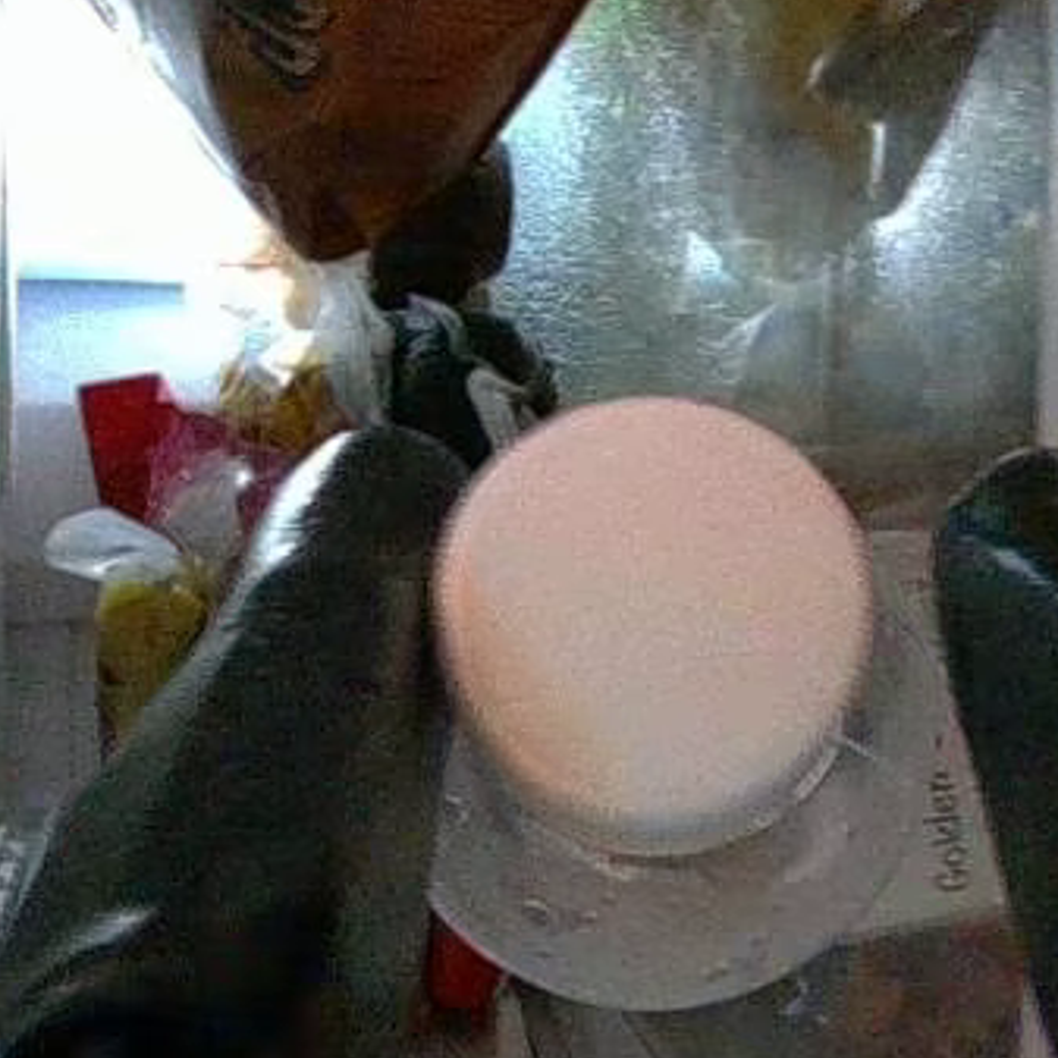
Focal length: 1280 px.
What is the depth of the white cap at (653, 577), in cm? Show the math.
Real span: about 3.1 cm
Opposite edges: (653, 400), (653, 852)
Span in pixels = 852 - 400 = 452 px
Distance from the camera = focal length * real span / span in pixels = 1280 * 3.1 / 452 = 8.8 cm
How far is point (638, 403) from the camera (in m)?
0.094
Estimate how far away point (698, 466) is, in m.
0.092
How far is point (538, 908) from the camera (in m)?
0.105
